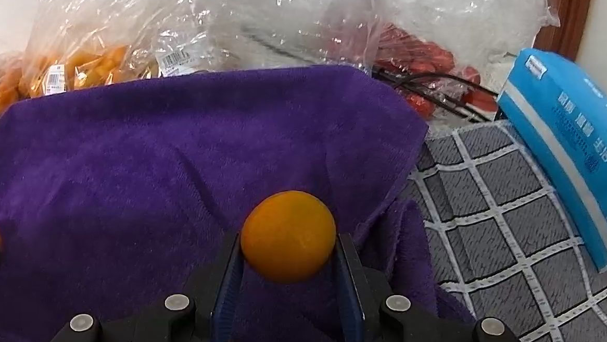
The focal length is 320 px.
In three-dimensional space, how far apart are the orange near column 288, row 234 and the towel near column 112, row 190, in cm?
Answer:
~14.4 centimeters
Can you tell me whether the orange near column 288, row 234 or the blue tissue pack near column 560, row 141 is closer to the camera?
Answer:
The orange is nearer the lens.
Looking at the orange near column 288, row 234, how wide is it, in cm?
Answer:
Around 3.3 centimeters, I'd say.
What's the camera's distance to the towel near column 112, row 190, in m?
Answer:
About 0.189 meters.
